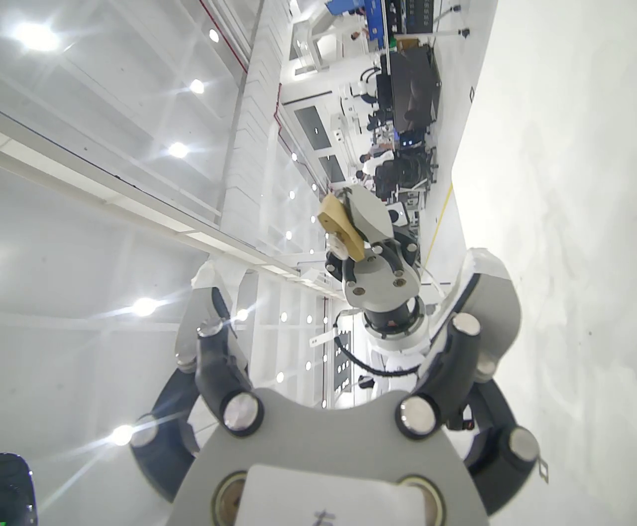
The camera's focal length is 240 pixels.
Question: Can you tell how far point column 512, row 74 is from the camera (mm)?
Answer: It's about 293 millimetres away.

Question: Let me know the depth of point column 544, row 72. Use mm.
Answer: The depth is 230 millimetres.

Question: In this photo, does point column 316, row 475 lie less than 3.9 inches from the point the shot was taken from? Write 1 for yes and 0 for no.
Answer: 1

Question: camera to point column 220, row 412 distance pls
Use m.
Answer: That's 0.06 metres.

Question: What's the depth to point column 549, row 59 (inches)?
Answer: Looks like 9 inches.

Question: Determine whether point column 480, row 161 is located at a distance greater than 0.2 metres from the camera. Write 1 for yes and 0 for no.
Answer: 1

